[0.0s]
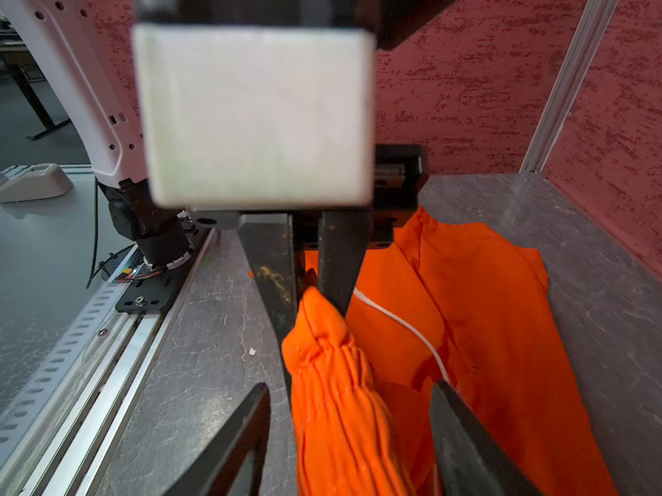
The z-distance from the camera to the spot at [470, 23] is 513 mm.
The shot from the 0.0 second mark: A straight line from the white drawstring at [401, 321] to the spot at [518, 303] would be 157 mm long.
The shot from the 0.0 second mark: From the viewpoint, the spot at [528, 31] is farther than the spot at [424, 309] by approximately 162 mm.
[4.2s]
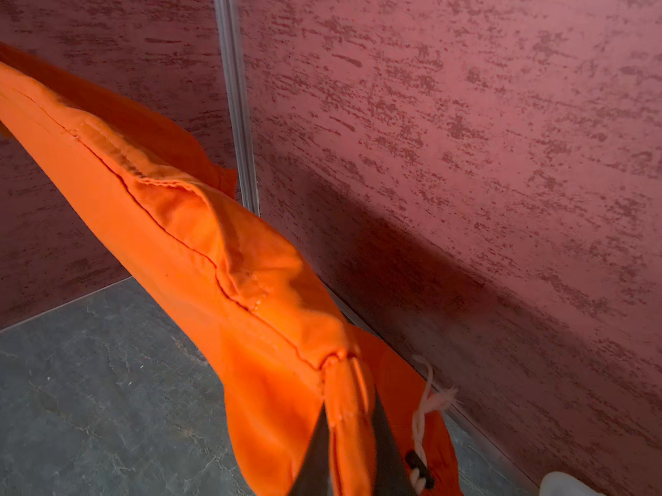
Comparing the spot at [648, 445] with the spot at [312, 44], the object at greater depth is the spot at [312, 44].
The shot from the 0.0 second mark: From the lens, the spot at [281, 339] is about 112 mm away.
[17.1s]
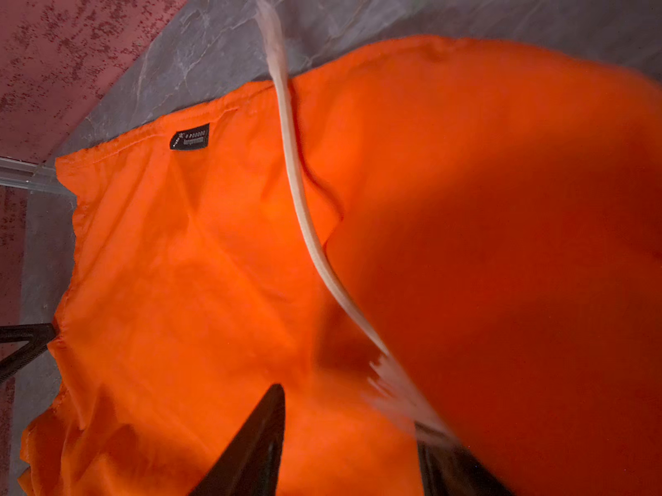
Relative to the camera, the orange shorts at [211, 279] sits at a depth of 155 mm.
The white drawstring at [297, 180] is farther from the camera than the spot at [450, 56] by 26 mm.
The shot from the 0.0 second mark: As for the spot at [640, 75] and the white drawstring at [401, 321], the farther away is the spot at [640, 75].
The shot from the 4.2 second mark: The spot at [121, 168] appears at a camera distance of 150 mm.
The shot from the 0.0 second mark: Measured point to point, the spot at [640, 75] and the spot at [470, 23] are 297 mm apart.
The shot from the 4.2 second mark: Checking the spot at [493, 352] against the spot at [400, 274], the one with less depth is the spot at [493, 352].
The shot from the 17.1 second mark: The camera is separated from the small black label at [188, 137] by 185 mm.
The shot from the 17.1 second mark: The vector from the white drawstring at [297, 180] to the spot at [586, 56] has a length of 100 mm.
